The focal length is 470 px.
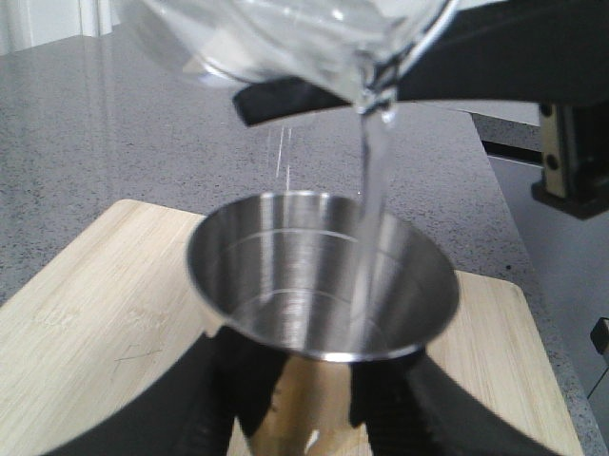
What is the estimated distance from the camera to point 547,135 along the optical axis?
0.119 meters

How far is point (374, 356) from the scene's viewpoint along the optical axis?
70 mm

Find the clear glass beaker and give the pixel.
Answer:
(284, 38)

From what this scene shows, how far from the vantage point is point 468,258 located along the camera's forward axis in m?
0.360

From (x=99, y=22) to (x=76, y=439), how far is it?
838mm

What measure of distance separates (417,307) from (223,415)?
0.048 m

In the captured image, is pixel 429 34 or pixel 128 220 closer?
pixel 429 34

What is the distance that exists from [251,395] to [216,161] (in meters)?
0.375

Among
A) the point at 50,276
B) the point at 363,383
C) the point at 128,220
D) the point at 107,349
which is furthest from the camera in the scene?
the point at 128,220

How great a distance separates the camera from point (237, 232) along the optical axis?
0.098 metres

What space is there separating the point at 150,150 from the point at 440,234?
0.272 m

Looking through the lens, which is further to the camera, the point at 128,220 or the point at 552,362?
the point at 128,220

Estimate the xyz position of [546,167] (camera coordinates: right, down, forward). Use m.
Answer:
(0.064, -0.011, 0.125)

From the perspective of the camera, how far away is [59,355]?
21.2 cm

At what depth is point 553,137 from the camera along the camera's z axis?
118 millimetres

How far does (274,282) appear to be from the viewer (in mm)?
106

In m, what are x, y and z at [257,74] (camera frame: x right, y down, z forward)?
(-0.010, -0.028, 0.098)

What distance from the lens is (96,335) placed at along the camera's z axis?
0.736ft
